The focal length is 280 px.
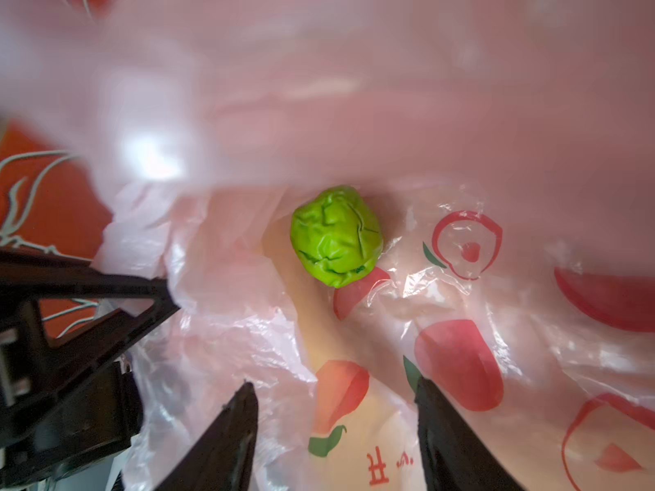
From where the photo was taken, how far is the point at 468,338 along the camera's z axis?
7.32 inches

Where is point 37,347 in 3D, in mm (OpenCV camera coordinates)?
(-122, 40, 122)

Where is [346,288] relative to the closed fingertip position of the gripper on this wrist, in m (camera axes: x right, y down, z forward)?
(0.014, -0.014, 0.137)

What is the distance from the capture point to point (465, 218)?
0.19m

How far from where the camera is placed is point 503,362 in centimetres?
17.5

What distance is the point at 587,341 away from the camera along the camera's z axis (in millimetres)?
154

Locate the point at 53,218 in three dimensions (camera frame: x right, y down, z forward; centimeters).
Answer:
(-43.8, -4.1, 45.6)

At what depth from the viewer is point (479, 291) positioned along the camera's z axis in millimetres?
185

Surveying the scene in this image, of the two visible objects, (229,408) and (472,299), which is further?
(472,299)

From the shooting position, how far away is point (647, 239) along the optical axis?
0.14 m

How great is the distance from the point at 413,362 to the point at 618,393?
10.9 centimetres

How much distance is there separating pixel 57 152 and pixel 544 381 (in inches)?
25.42

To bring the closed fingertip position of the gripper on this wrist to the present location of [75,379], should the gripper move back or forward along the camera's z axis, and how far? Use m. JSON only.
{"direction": "forward", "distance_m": 0.037}

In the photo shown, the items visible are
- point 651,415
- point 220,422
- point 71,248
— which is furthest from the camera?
point 71,248

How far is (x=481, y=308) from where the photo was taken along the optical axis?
18.4 centimetres

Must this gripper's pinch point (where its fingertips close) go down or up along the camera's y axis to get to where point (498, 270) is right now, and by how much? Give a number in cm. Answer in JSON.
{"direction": "up", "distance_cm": 3.2}

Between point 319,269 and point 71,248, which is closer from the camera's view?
point 319,269

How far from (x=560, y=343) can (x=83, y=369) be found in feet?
0.83

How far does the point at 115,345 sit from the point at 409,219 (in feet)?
0.65

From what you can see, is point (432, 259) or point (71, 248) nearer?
point (432, 259)

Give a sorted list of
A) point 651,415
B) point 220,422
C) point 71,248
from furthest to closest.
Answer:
point 71,248 > point 651,415 > point 220,422

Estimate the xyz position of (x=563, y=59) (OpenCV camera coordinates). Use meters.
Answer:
(0.155, -0.114, 0.171)

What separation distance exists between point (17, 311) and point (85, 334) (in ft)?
0.10

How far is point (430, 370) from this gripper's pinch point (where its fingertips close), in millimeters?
121

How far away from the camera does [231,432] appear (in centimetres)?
7.4

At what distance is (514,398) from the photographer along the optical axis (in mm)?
168

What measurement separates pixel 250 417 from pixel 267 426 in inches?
3.65
